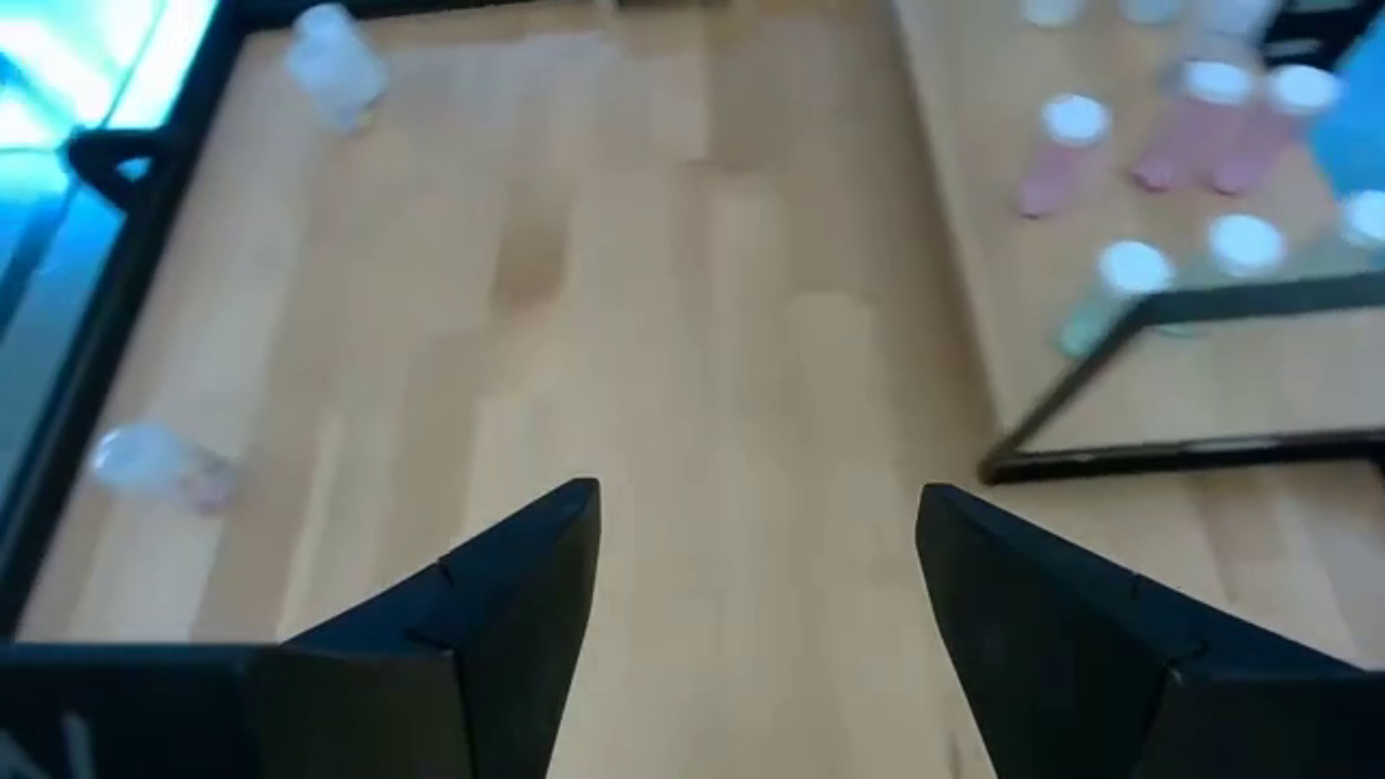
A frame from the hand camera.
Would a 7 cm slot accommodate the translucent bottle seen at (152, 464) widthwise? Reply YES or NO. YES
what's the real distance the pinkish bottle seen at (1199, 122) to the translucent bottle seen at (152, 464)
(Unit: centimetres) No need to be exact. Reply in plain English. Taking depth into account, the pinkish bottle seen at (1199, 122) and the translucent bottle seen at (152, 464) are 55 cm apart.
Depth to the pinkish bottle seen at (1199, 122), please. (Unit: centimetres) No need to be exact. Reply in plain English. From the lens, the pinkish bottle seen at (1199, 122) is about 34 cm away.
